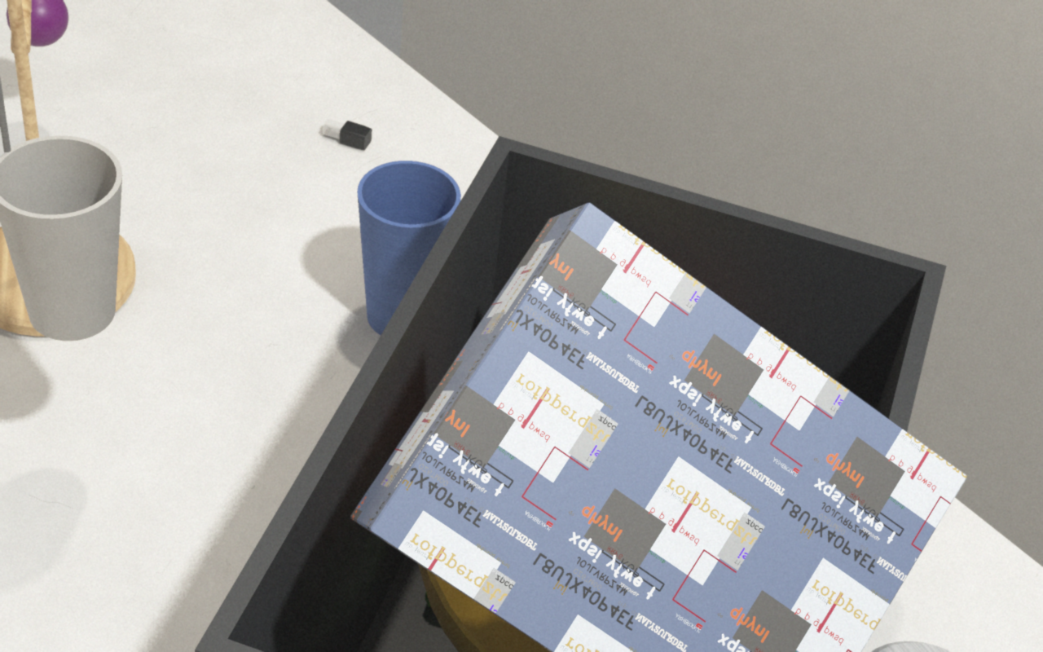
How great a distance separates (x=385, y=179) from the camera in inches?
43.79

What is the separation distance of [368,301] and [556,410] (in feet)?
1.53

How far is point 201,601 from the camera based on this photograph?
3.219 feet

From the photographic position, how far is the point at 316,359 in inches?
44.44

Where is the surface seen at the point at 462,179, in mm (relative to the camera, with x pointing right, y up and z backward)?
(-45, 111, -1278)

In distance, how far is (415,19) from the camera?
6.422 ft

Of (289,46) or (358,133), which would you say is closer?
(358,133)

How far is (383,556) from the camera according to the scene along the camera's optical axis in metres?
0.95

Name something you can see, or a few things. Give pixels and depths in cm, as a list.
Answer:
- cup (395, 241): 107.5 cm

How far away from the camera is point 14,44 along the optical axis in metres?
1.02

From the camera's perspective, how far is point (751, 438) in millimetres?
710

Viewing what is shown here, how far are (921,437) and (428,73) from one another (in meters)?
0.74

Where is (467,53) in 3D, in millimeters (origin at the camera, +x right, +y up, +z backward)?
(-61, 308, -1907)

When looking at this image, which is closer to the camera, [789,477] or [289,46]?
[789,477]

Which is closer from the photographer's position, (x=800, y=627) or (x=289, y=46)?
(x=800, y=627)

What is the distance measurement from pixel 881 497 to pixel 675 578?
0.10 m

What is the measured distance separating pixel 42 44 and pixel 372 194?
0.913ft

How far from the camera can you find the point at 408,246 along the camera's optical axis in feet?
3.54
